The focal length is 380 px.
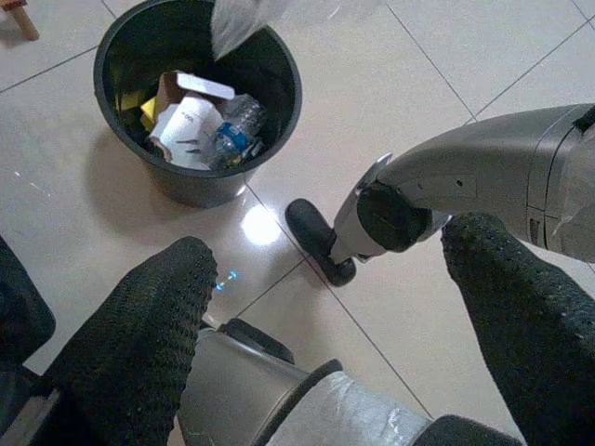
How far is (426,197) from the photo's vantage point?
330 millimetres

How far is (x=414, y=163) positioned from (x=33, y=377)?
0.529m

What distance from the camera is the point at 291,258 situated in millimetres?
700

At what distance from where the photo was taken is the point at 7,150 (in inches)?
24.42

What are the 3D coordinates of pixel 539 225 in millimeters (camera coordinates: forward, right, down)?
(227, 145, 1)

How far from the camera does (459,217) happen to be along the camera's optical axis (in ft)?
0.321

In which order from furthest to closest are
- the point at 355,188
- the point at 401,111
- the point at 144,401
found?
the point at 401,111
the point at 355,188
the point at 144,401

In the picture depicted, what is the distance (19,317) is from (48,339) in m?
0.085

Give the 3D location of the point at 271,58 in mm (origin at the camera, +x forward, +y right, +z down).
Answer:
(527, -42, -232)

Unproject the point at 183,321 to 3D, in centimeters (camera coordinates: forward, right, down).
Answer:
(7.9, -2.5, 2.1)

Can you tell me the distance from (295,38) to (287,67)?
32.0cm

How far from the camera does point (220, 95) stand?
1.878 ft

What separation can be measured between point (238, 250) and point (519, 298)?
2.062 feet

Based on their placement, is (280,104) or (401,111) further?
(401,111)

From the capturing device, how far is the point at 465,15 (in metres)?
0.895

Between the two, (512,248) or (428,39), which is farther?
(428,39)

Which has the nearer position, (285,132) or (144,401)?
(144,401)

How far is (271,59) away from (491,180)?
38.3 cm

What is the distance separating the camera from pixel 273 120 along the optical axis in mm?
568

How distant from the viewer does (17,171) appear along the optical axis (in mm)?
619

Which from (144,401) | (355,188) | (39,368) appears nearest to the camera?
(144,401)

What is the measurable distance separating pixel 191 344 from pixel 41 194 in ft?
2.212

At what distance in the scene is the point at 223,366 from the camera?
22.2 cm
